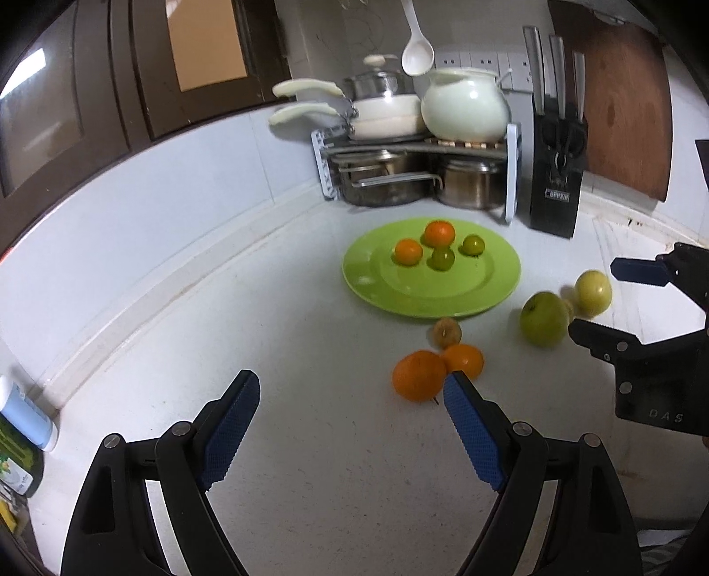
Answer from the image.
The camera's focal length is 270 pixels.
- depth gap the spot at pixel (326, 126) vs the spot at pixel (541, 254) (centimeters): 22
- the spot at pixel (517, 330) distance to camera (centimeters): 23
- closest to lens, the spot at pixel (389, 227) or the spot at pixel (311, 392): spot at pixel (311, 392)
- the spot at pixel (311, 392) to the spot at pixel (347, 167) straight line (centimeters): 42
- est. distance the spot at pixel (326, 126) to the spot at pixel (517, 330) (centimeters): 57
- the spot at pixel (502, 324) camera range (centimeters): 24
- distance camera to the spot at pixel (347, 167) (centimeters): 48
